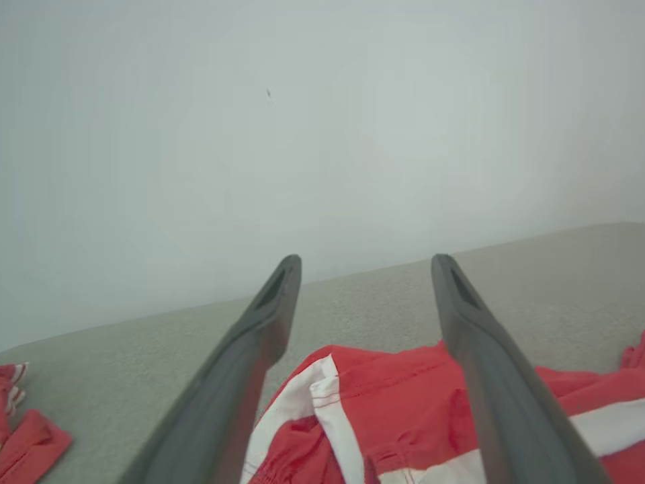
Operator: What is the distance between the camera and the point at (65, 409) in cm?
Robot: 29.6
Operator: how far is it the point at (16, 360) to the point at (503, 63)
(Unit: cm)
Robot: 81.6
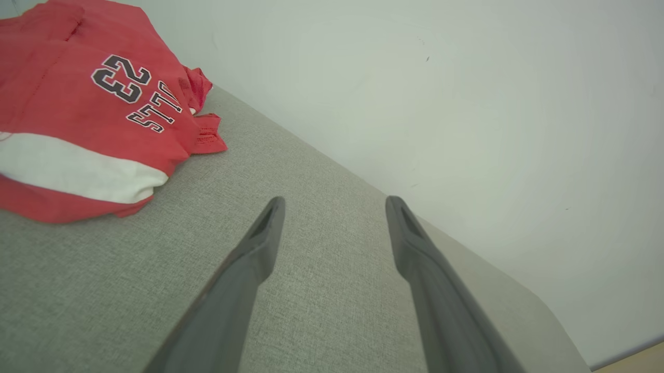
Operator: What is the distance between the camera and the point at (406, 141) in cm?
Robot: 61.4
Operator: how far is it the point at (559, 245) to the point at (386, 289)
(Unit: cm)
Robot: 75.5
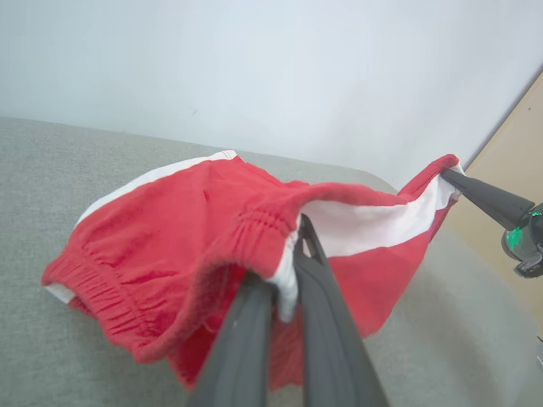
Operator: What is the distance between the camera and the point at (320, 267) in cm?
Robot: 8.0
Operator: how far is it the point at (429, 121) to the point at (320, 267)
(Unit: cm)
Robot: 109.6
